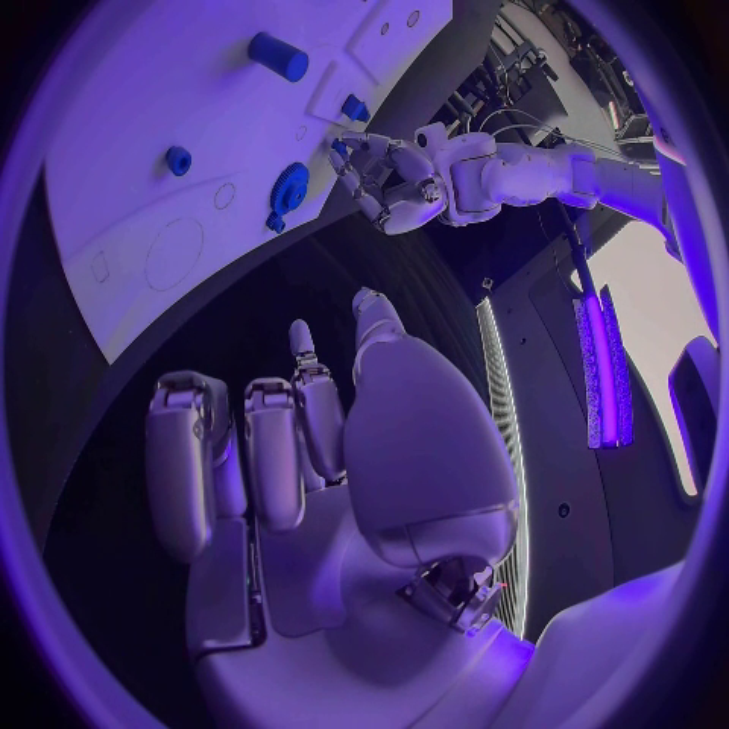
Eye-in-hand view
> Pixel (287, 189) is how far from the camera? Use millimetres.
194
